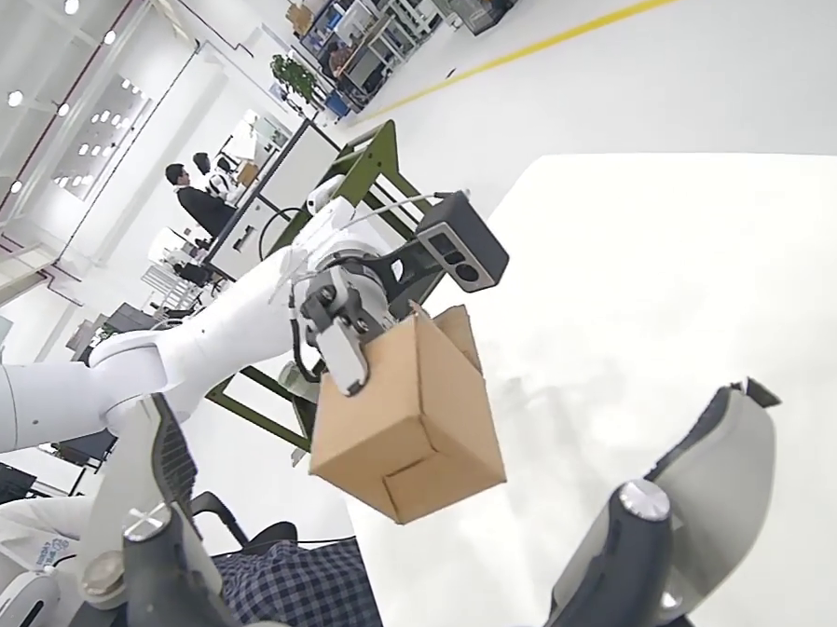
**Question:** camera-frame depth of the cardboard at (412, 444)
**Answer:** 23.8 centimeters

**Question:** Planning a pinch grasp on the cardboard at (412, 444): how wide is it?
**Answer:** 11.4 centimeters

